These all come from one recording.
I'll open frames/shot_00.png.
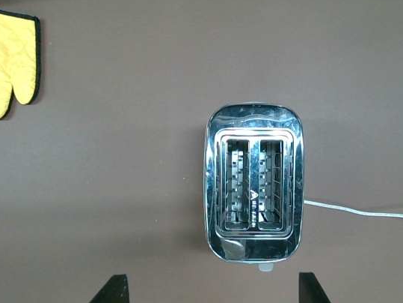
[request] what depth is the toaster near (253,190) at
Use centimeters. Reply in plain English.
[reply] The camera is separated from the toaster near (253,190) by 44.7cm.
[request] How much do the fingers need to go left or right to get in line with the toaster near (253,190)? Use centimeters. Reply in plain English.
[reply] The TCP must translate sideways to align with the toaster near (253,190), by 4.6cm to the right.
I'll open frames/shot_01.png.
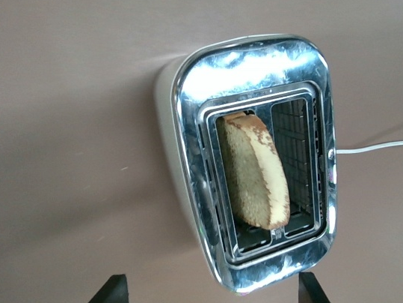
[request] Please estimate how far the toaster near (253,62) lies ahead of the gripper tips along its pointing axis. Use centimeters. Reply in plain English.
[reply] Along where the gripper points, the separation between its tips and the toaster near (253,62) is 8.8cm.
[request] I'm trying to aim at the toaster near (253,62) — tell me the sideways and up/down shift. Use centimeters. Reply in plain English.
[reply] Relative to where the gripper currently aims, the toaster near (253,62) lies 2.8cm to the right and 14.0cm up.
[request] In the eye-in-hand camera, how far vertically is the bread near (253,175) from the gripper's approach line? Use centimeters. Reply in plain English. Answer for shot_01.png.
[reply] Measured in the wrist cam image, the bread near (253,175)'s vertical distance from the end effector's aim line is 4.9cm up.
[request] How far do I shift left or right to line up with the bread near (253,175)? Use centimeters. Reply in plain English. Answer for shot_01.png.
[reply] The left/right gap between the gripper fingers and the bread near (253,175) measures 2.8cm to the right.
